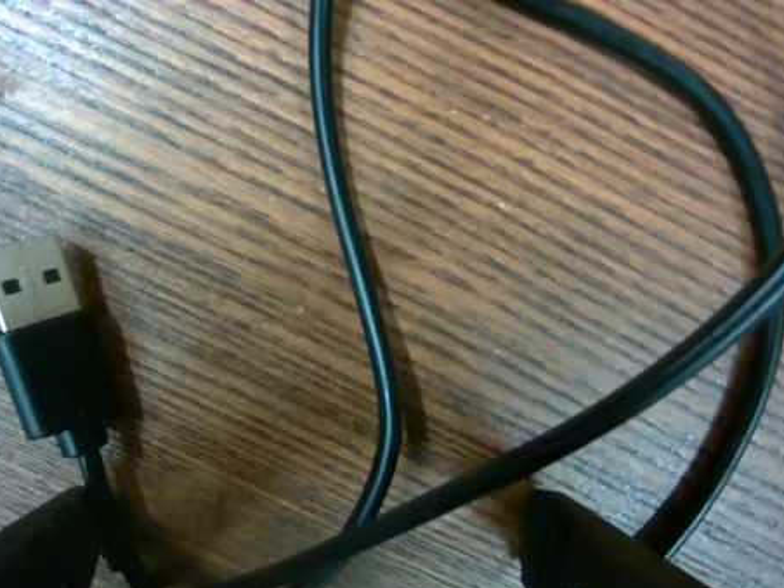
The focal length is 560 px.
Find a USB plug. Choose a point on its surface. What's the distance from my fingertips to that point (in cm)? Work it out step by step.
Where the fingertips would meet: pixel (317, 517), depth ≈ 9.5 cm
USB plug: pixel (49, 349), depth ≈ 8.9 cm
Ahead = object depth - fingertip depth = 8.9 - 9.5 = -0.6 cm
Right of the fingertips ≈ -4.2 cm
Down from the fingertips ≈ -2.9 cm
Distance = √(ahead² + right² + down²) = √((-0.6)² + (-4.2)² + (-2.9)²) = 5.1 cm
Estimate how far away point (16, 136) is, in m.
0.091
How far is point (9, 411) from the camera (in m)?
0.096
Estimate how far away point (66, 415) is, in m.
0.091
